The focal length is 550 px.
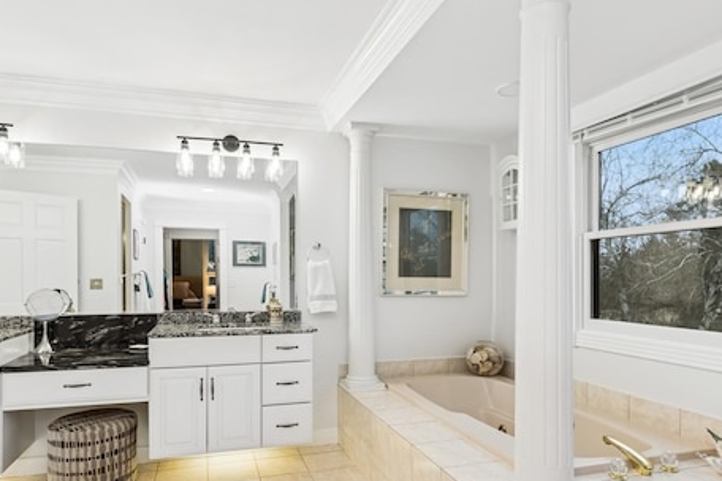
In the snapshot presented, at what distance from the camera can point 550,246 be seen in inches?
63.5

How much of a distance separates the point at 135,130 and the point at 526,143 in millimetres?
2789

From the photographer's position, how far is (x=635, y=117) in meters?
2.69

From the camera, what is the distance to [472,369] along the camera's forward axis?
387 centimetres

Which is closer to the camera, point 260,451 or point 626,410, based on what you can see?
point 626,410

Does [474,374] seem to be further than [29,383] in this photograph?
Yes

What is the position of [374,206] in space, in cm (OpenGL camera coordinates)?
(10, 24, -391)

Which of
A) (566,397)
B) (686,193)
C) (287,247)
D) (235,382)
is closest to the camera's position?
(566,397)

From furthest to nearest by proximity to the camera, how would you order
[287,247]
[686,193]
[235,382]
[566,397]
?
[287,247]
[235,382]
[686,193]
[566,397]

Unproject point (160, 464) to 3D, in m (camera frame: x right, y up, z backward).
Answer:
(-1.24, -1.40, -3.46)

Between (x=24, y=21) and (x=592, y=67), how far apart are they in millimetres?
2617

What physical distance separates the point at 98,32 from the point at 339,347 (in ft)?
7.59

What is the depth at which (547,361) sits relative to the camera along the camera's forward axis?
62.9 inches

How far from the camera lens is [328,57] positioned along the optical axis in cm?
293

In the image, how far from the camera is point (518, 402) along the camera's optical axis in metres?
1.69

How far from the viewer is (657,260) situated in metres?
2.75

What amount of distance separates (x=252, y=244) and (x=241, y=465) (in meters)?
1.44

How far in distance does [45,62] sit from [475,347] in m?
3.16

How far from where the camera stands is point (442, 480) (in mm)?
2136

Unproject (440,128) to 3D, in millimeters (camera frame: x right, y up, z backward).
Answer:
(555, 765, -3762)

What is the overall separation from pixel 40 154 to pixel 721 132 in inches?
148

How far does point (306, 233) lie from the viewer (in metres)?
3.81

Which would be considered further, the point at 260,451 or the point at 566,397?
the point at 260,451
